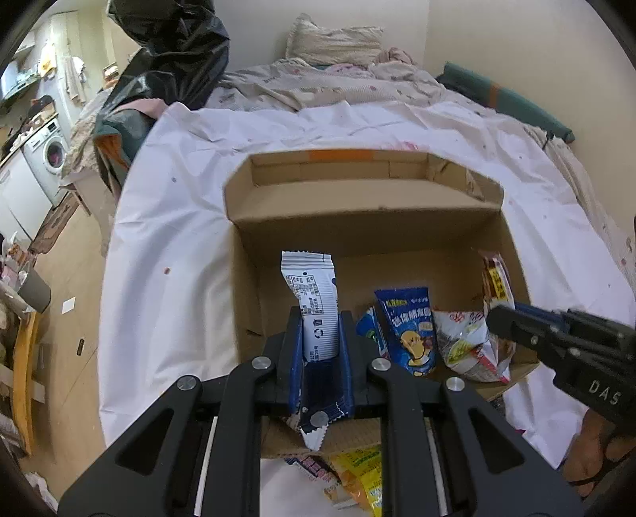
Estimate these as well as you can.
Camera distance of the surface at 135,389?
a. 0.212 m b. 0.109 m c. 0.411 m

a

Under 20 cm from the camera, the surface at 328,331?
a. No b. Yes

b

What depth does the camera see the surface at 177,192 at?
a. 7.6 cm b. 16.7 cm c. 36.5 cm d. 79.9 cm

c

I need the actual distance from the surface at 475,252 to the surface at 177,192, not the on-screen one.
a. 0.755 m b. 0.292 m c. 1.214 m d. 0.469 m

d

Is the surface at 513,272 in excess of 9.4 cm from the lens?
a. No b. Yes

b

